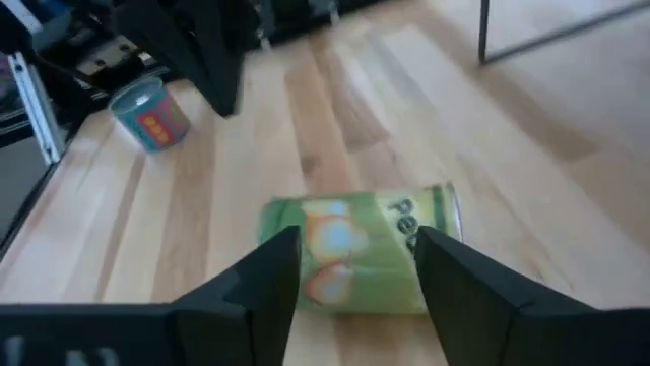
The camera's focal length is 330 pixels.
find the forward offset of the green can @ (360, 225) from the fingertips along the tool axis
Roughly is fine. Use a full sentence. Projected onto the approach axis, the distance from the fingertips to the green can @ (360, 225) comes to 0.06 meters.
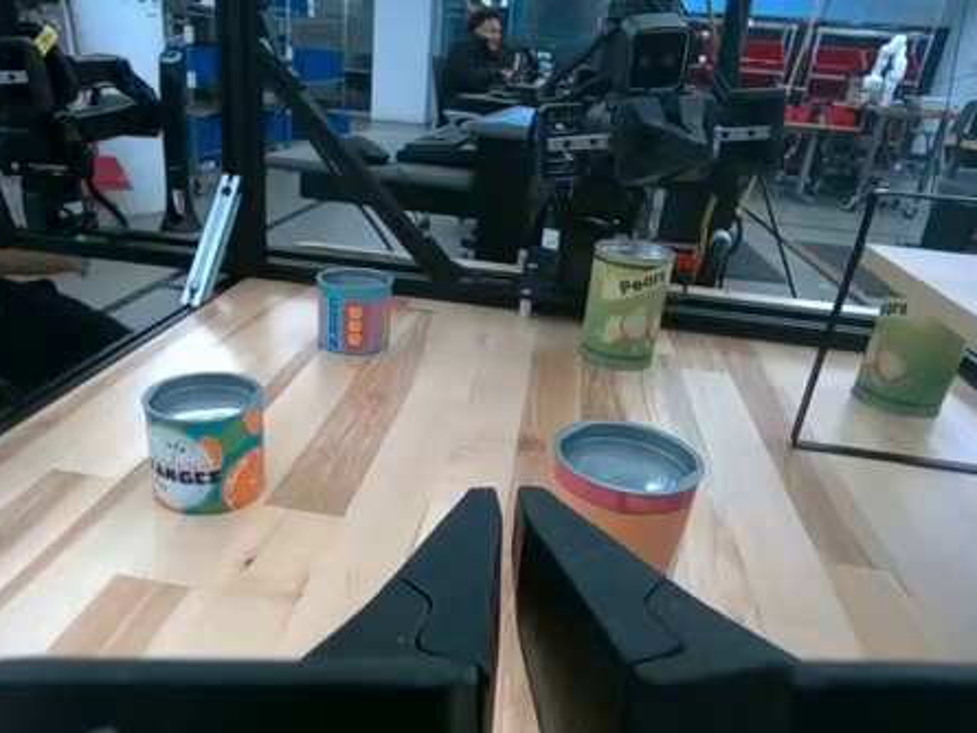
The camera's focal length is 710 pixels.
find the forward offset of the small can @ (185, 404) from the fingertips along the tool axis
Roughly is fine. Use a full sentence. Projected onto the approach axis, the distance from the fingertips to the small can @ (185, 404) comes to 0.28 meters.
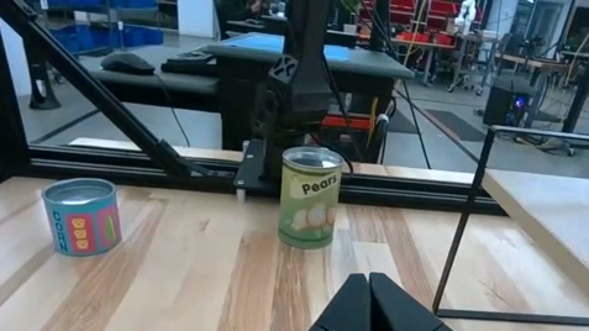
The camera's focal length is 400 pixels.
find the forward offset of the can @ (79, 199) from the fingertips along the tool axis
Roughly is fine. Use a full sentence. Projected onto the approach axis, the distance from the fingertips to the can @ (79, 199) comes to 0.29 meters.
